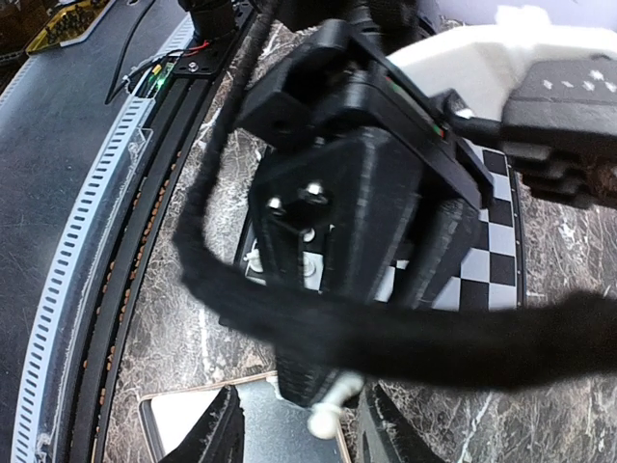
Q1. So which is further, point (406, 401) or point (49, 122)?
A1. point (49, 122)

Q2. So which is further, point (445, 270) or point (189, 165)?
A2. point (189, 165)

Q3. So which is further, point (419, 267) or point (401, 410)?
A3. point (401, 410)

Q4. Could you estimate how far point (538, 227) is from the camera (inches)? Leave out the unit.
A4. 12.3

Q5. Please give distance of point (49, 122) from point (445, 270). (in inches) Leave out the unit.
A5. 21.3

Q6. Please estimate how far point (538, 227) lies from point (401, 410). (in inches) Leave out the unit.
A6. 10.0

